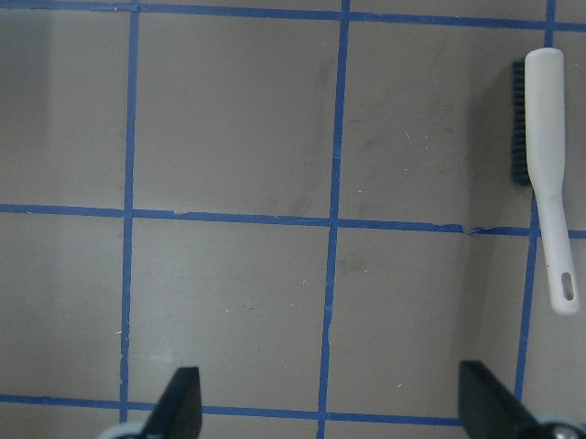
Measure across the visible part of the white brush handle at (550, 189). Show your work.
Real size ≈ 27.1 cm
Edges: (541, 49), (558, 312)
Size in the image = √((558 - 541)² + (312 - 49)²) = 264 px
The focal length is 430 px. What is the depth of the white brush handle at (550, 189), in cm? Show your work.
Depth = focal length × real size / size in the image = 430 × 27.1 / 264 = 44.1 cm
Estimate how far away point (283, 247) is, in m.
0.506
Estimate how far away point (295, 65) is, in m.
0.490
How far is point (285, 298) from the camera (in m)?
0.510
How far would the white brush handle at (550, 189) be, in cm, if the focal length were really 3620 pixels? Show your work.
Depth = focal length × real size / size in the image = 3620 × 27.1 / 264 = 371.6 cm
